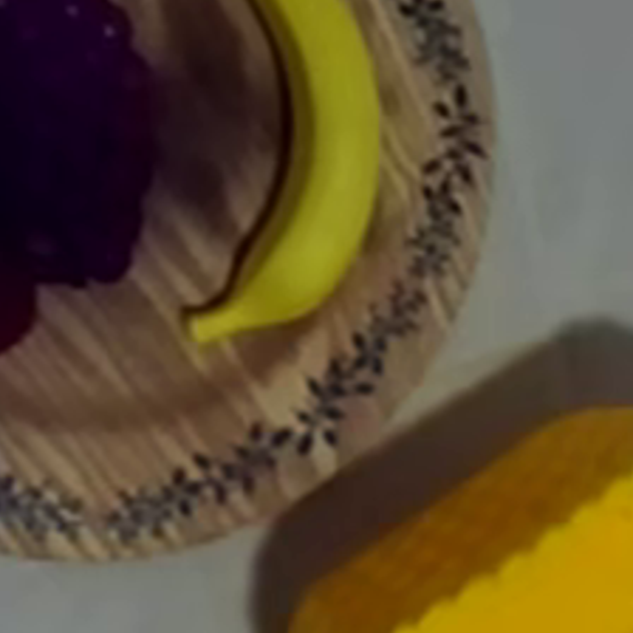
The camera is 15.0 in above the table.
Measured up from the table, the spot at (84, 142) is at 1.7 in.
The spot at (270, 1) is 0.9 in above the table.
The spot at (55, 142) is 1.8 in above the table.
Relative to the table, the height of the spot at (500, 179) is 0.0 in.
